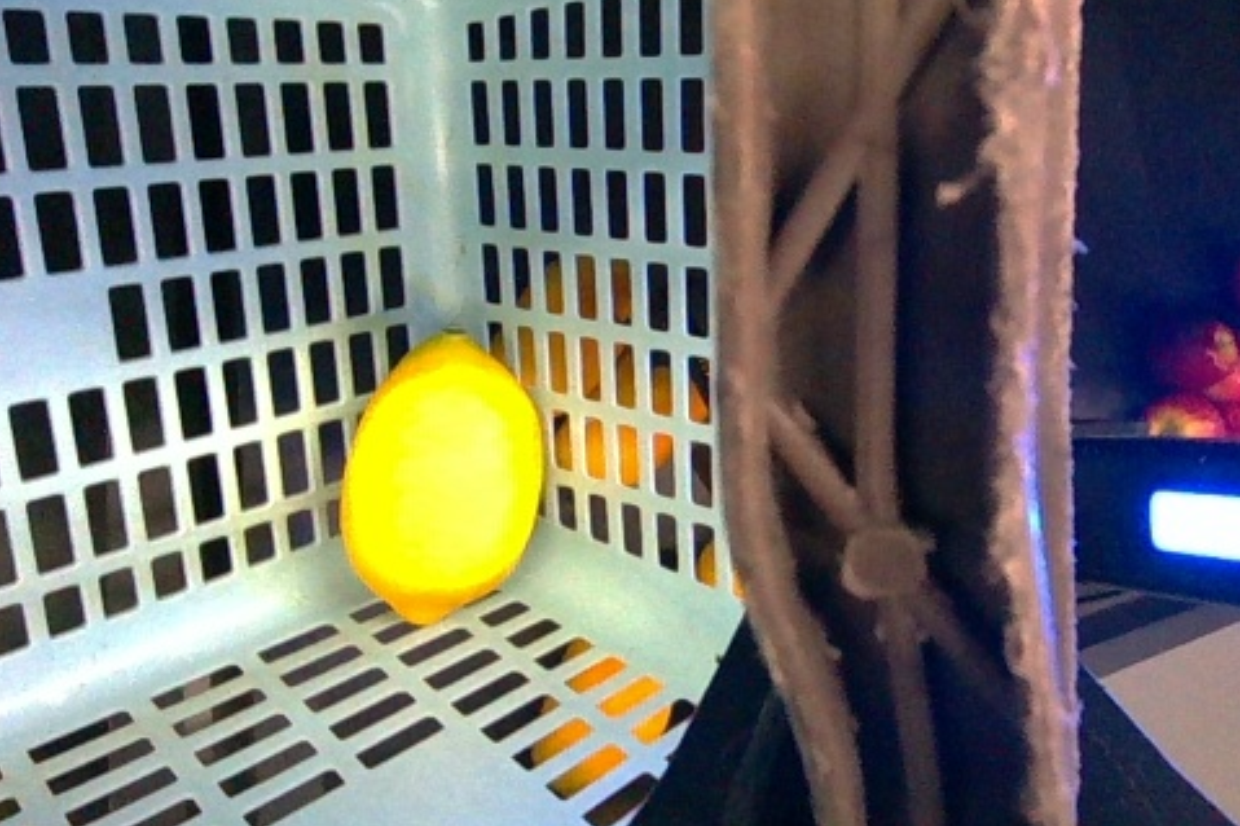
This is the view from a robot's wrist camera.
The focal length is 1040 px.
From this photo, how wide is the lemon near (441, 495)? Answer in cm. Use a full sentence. The physical width of the lemon near (441, 495) comes out to 6.5 centimeters.
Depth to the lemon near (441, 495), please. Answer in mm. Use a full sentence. Relative to the camera, the lemon near (441, 495) sits at a depth of 322 millimeters.
